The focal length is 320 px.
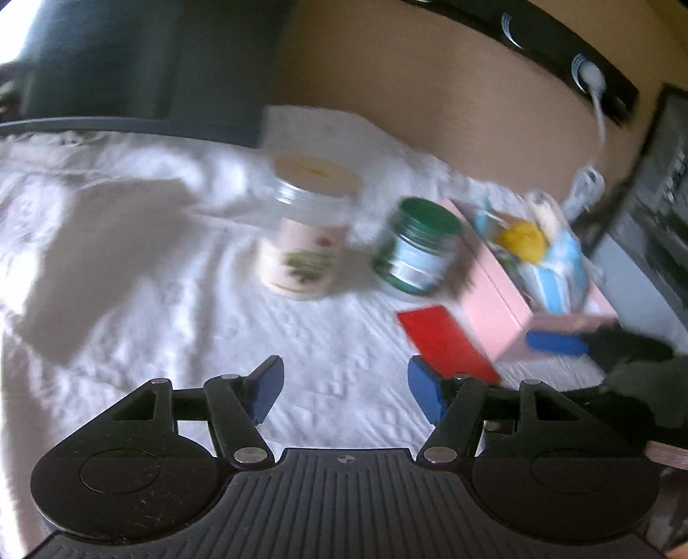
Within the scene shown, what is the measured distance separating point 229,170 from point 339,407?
0.933 ft

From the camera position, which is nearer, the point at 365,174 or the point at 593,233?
the point at 365,174

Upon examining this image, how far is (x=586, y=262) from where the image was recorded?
40.0 centimetres

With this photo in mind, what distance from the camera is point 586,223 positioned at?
1.497ft

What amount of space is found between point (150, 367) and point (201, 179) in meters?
0.236

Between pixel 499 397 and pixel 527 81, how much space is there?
46.3 cm

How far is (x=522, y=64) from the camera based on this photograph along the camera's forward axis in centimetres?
32.4

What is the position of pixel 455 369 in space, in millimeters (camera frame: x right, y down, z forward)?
(91, 72, 252)

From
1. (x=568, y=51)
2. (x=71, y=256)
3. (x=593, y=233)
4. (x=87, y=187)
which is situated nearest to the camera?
(x=71, y=256)

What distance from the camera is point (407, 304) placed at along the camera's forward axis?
300 mm

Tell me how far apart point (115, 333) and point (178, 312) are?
53 millimetres

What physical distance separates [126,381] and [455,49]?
0.495 meters

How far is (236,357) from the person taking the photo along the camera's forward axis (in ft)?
0.683

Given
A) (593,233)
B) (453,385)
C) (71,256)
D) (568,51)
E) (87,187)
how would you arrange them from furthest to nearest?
(593,233)
(568,51)
(87,187)
(71,256)
(453,385)

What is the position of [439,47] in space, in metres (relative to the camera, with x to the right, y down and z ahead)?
(0.121, -0.309, 0.326)

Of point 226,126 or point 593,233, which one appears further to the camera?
point 593,233

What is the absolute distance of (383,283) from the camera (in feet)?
0.957

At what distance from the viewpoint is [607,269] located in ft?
1.262

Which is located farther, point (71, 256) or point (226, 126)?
point (226, 126)

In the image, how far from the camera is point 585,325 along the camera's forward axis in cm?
26.4

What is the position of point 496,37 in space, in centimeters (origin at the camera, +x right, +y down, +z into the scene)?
(20.2, -33.1, 30.3)

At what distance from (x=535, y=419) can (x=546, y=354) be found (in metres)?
0.273

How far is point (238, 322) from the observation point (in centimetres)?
23.1
